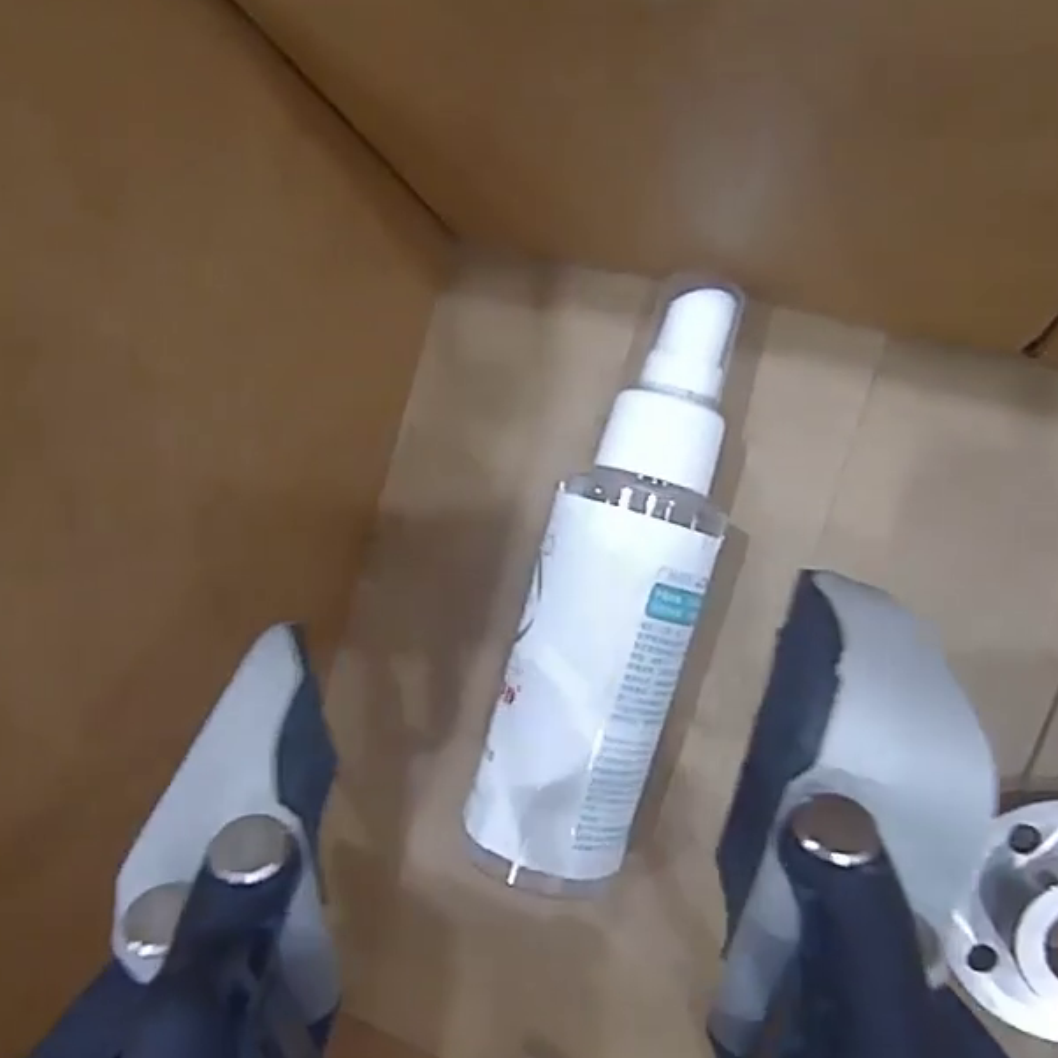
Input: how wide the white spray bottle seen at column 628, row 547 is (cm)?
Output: Approximately 4 centimeters.
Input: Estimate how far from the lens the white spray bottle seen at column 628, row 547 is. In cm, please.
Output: Its depth is about 18 centimeters.
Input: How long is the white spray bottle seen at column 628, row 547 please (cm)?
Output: Somewhere around 14 centimeters.
